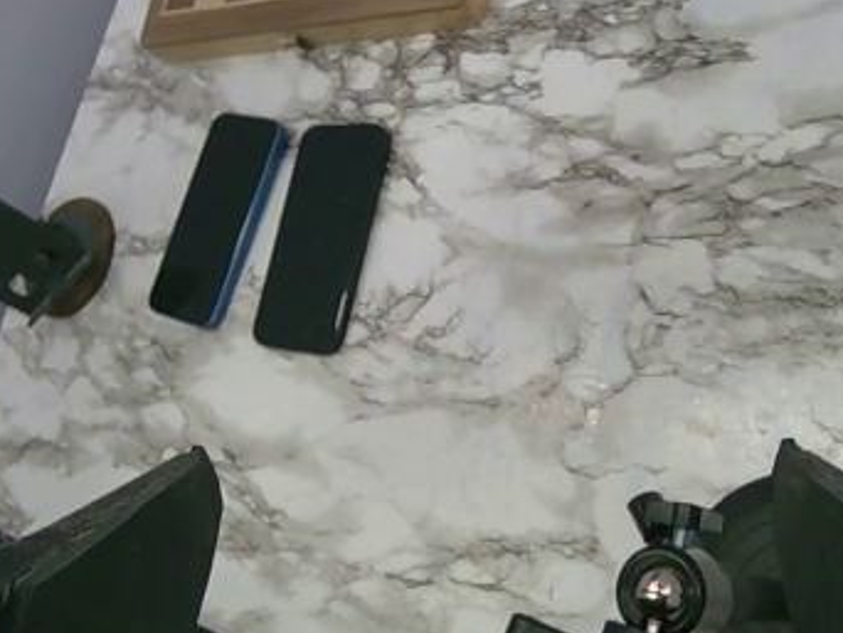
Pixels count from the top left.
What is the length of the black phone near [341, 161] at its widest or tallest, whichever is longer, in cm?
close to 14.5 cm
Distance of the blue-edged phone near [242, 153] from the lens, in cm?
Around 64.9 cm.
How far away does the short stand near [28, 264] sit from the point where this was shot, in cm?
66.5 cm from the camera.
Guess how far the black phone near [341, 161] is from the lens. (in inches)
Somewhere near 23.9 in.
